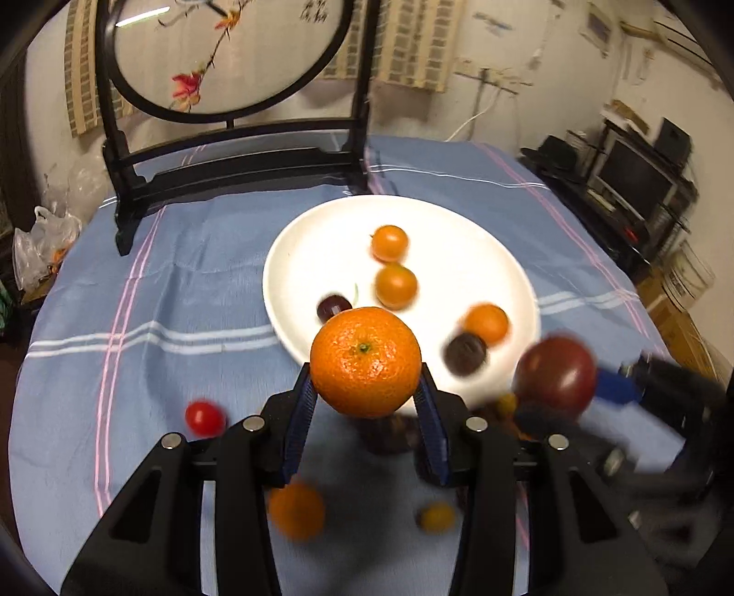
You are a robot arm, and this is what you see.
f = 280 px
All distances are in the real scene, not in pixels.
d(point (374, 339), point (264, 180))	38 cm.
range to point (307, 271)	26 cm.
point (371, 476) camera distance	16 cm.
